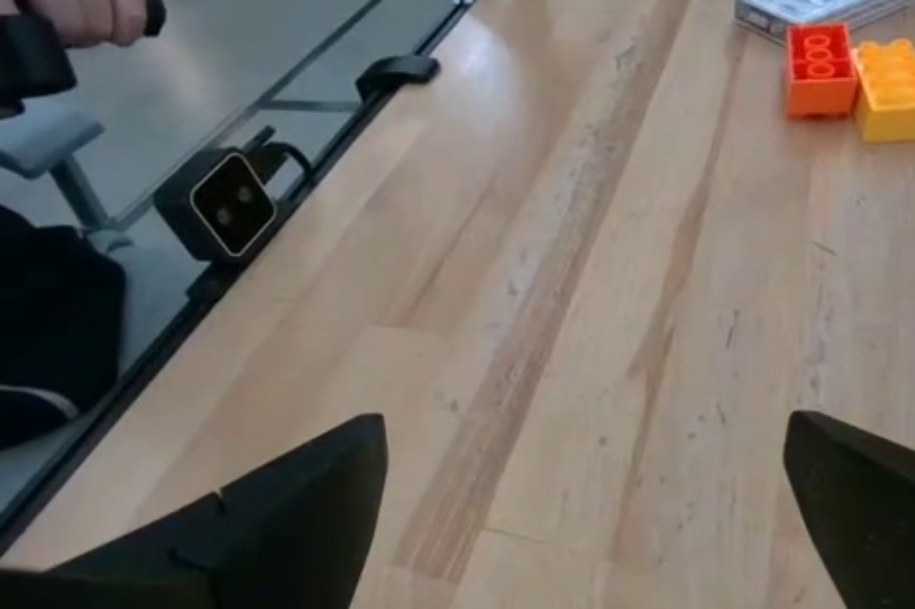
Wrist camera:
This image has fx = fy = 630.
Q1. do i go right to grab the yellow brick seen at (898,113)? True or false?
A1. True

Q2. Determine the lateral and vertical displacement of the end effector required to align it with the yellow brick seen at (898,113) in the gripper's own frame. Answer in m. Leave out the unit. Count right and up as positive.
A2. (+0.172, +0.048)

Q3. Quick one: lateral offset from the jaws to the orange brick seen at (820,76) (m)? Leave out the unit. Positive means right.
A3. +0.143

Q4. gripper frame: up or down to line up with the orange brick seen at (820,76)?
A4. up

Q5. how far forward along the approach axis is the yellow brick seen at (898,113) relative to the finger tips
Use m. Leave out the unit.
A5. 0.229

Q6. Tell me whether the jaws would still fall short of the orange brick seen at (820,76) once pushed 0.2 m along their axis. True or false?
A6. True

